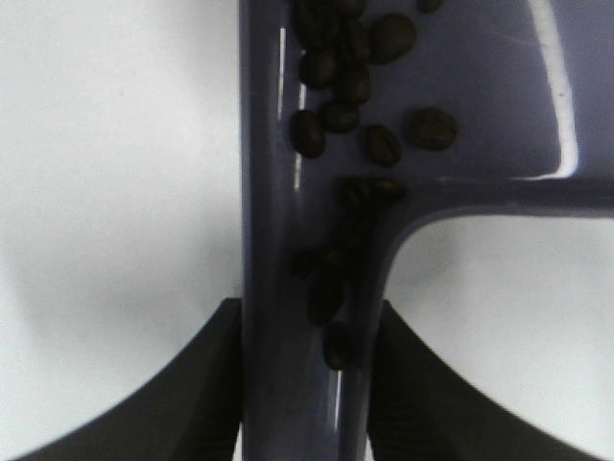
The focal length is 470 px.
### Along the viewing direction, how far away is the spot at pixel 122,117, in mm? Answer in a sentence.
Its depth is about 113 millimetres.

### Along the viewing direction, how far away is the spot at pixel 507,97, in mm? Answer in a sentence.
Its depth is about 114 millimetres.

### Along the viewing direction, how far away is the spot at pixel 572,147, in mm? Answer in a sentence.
Its depth is about 117 millimetres.

